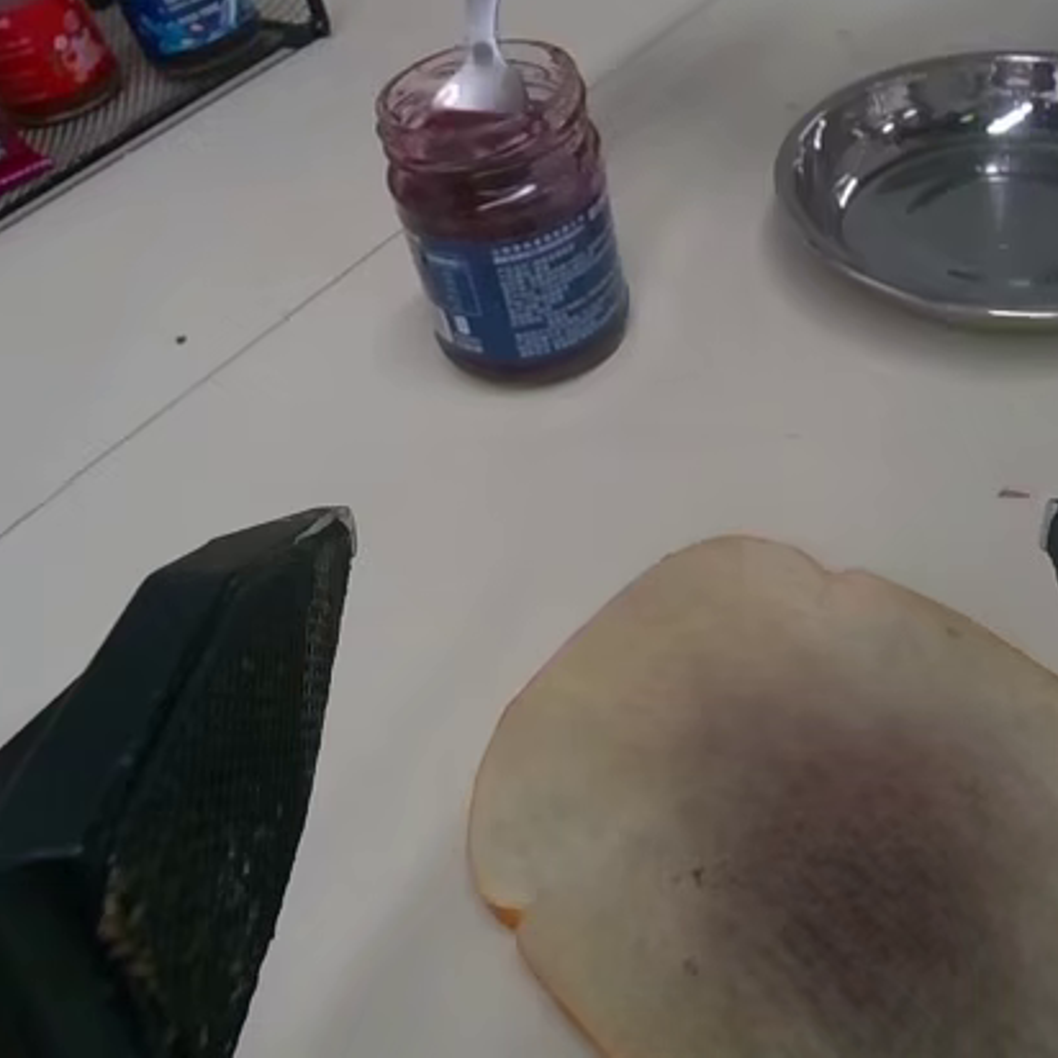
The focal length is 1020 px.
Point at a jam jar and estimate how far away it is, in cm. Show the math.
Position in the image: (502, 196)
Endpoints: (405, 233), (605, 195)
Span in the image = √((605 − 405)² + (233 − 195)²) = 204 px
Real span ≈ 5.3 cm
Distance = focal length × real span / span in the image = 1020 × 5.3 / 204 = 26.5 cm
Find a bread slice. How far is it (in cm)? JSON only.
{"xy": [792, 820], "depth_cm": 18.0}
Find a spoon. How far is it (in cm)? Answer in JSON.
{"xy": [484, 83], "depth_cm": 25.6}
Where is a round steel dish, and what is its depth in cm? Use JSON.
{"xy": [987, 186], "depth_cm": 32.1}
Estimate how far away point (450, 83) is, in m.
0.255
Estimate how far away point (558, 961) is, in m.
0.173
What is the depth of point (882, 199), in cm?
32.5
